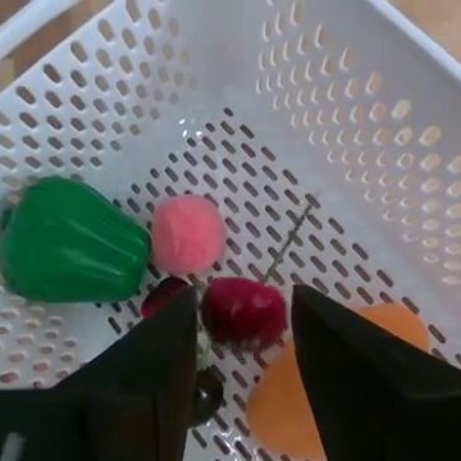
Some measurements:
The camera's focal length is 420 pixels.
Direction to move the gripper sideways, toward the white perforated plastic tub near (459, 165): right.
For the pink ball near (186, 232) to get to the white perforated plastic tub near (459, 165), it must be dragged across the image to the right.
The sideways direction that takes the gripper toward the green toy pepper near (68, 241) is left.
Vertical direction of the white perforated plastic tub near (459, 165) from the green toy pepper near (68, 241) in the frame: up
